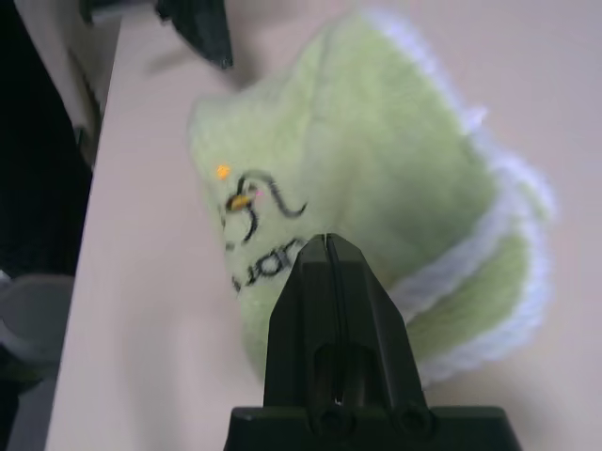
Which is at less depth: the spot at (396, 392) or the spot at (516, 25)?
The closer one is the spot at (396, 392).
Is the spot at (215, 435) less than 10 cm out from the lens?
nope
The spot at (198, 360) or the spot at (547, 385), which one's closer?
The spot at (547, 385).
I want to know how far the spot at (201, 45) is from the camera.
The depth is 23 cm.
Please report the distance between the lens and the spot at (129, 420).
The depth is 14 cm.
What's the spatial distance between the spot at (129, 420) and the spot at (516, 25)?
My estimate is 30 cm.
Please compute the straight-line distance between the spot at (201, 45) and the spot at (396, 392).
Estimated: 23 cm.
